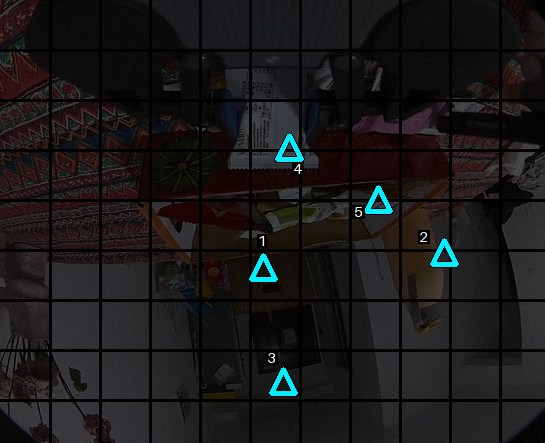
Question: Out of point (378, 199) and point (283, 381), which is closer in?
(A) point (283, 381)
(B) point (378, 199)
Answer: B

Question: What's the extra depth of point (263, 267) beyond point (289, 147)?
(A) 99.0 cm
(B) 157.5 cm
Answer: A

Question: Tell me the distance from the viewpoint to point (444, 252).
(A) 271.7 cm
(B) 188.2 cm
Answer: A

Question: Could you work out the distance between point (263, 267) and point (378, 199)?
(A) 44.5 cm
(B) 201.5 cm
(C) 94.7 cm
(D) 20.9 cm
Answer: C

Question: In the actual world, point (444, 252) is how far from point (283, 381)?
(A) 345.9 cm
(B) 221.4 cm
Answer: A

